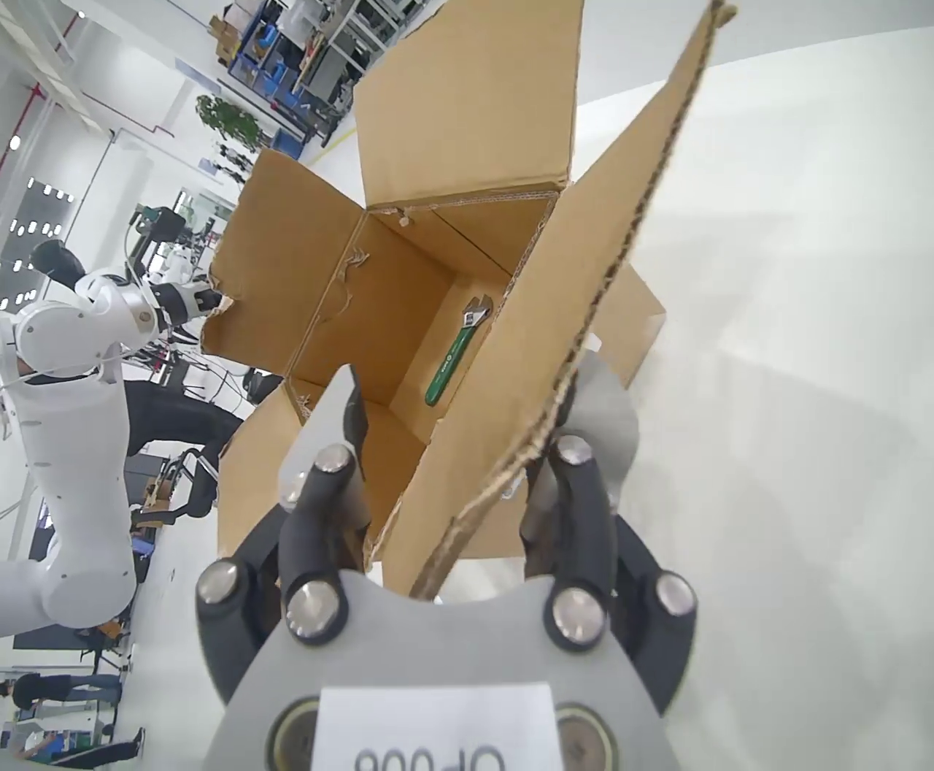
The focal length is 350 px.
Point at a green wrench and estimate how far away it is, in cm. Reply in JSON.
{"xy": [457, 352], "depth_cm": 42.4}
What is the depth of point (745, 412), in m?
0.218
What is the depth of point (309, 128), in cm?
513.4
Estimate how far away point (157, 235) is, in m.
0.418
